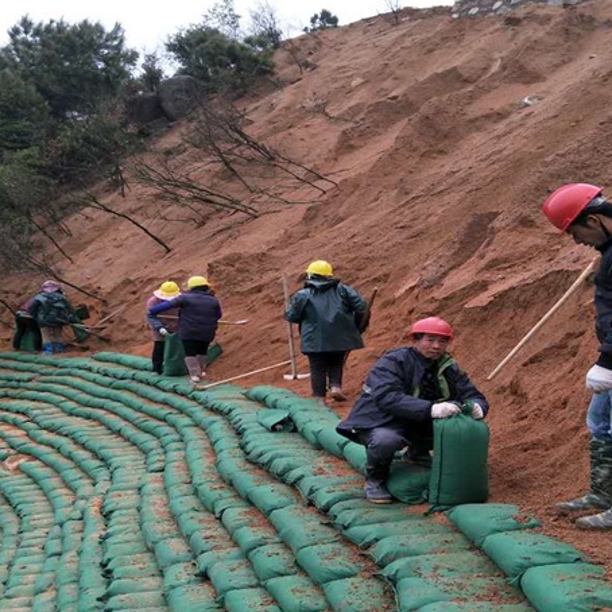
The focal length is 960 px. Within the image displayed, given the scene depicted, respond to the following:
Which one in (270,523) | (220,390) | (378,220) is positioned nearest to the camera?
(270,523)

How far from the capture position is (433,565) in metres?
3.12

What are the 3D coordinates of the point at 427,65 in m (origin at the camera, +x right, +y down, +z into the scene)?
(1.78, -3.49, 14.18)

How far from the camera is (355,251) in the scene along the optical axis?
9148mm

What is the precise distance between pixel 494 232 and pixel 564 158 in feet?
2.74

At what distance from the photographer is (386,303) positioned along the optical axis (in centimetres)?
774

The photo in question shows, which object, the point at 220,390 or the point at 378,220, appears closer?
the point at 220,390

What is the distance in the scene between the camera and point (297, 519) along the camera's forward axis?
13.2 ft

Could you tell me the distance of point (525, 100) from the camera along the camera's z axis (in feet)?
34.7

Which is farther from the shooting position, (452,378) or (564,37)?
(564,37)

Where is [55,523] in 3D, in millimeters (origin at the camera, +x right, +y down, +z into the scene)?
(-1562, 1361, 5961)

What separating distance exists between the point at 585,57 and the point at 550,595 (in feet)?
31.9

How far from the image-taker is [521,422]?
183 inches

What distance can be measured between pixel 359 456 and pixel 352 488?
0.32m

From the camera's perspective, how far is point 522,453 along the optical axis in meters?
4.25

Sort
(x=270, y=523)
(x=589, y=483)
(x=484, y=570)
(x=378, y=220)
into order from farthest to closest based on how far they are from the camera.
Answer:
(x=378, y=220)
(x=270, y=523)
(x=589, y=483)
(x=484, y=570)

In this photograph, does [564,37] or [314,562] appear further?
[564,37]

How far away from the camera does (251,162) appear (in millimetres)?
13972

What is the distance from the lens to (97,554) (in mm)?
4835

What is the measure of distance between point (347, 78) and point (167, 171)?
11.6 feet

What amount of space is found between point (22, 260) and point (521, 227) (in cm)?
910

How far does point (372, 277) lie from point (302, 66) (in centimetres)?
1050

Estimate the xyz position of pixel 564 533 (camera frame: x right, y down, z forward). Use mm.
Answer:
(879, 772, 3182)
